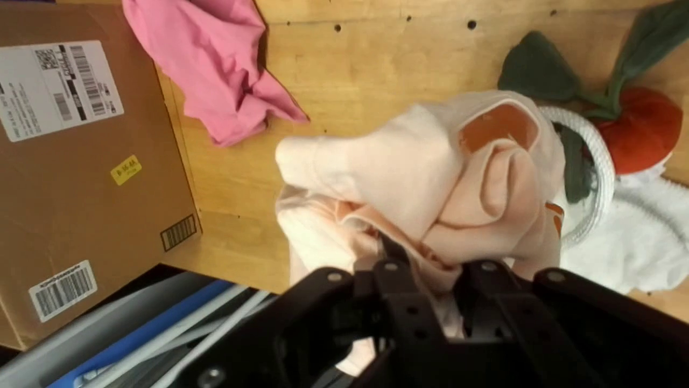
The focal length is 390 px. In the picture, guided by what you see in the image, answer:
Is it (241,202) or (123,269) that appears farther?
(241,202)

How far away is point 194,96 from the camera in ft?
1.929

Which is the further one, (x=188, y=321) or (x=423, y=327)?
(x=188, y=321)

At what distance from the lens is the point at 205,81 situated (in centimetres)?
54.9

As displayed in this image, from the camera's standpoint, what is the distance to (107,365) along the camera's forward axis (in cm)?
117.8

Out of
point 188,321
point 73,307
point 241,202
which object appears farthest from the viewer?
point 188,321

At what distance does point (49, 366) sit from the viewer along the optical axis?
1151 mm

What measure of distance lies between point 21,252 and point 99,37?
0.304 m

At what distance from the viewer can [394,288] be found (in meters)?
0.114

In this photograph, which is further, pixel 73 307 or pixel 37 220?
pixel 73 307

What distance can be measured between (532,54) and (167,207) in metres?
0.585

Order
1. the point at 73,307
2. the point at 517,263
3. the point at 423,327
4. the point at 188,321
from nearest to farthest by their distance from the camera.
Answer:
the point at 423,327 → the point at 517,263 → the point at 73,307 → the point at 188,321

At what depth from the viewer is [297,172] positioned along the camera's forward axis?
154 millimetres

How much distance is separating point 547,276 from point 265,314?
84 millimetres

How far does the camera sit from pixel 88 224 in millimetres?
548

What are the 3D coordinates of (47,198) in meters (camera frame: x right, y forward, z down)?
(-0.376, 0.497, 0.002)

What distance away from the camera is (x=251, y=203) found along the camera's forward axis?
2.205 ft

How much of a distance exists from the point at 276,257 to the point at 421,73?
40.2 cm

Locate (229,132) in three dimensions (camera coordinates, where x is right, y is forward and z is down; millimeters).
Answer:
(-175, 595, -96)

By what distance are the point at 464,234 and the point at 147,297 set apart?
4.721 ft

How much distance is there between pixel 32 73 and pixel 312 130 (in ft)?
1.142

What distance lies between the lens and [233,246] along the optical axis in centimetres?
73.6

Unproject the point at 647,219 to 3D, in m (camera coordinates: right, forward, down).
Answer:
(0.316, 0.415, 0.024)
